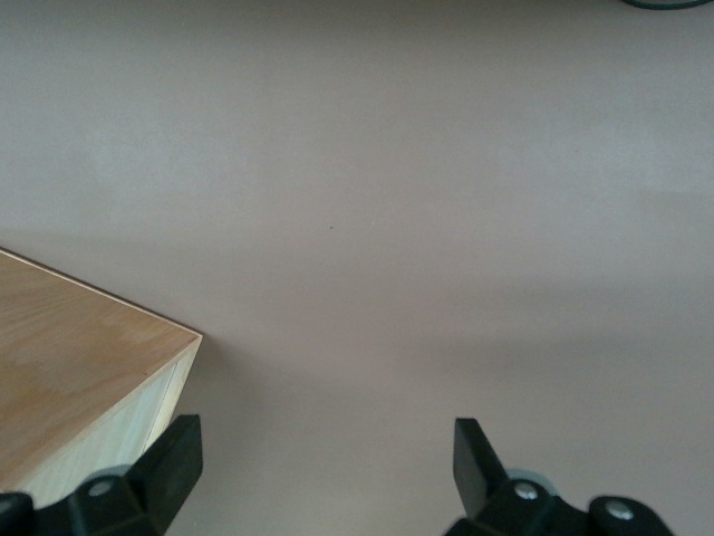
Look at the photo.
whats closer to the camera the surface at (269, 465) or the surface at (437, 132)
The surface at (437, 132).

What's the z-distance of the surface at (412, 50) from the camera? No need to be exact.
Approximately 525 millimeters.

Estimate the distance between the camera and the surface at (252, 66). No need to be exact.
Approximately 532 millimeters.

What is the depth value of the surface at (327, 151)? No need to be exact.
Approximately 549 millimeters.

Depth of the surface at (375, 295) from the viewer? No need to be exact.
Approximately 584 millimeters.

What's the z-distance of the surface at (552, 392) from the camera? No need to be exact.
Approximately 607 millimeters.

